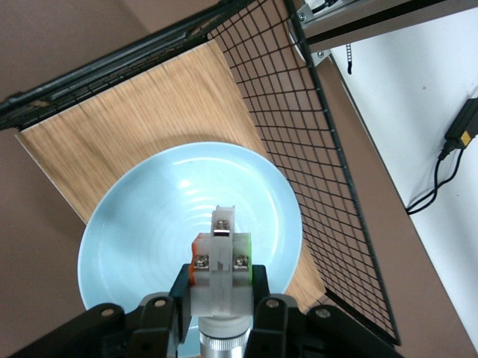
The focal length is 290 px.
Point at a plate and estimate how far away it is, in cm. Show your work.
Location: (149, 223)
Edge pixels: (83, 236), (299, 210)
Apparent size = sqrt((299 - 83)**2 + (236 - 210)**2) = 218 px
Actual size ~ 17.1 cm
Depth = focal length * actual size / apparent size = 290 * 17.1 / 218 = 22.7 cm
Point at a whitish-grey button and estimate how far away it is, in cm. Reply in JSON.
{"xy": [221, 262], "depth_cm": 14.0}
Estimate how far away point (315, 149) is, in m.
0.195
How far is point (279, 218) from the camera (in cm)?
26.1
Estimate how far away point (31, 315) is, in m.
0.353
